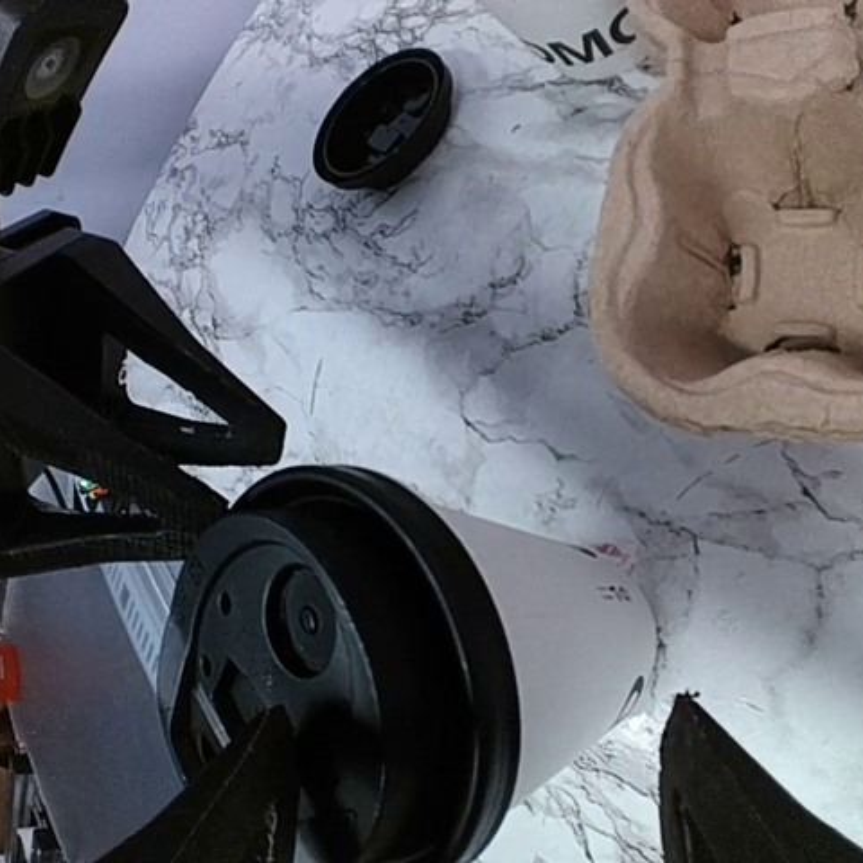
Query: If the image were flipped so that left becomes right, which side of the cup would the black lid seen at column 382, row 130 be on, left or right?
Result: right
Query: If the camera moved only as far as the black lid is away, would it still fall short of the cup?
Result: no
Query: Assuming the lens faces north, is the cup west or east of the black lid?
Result: east
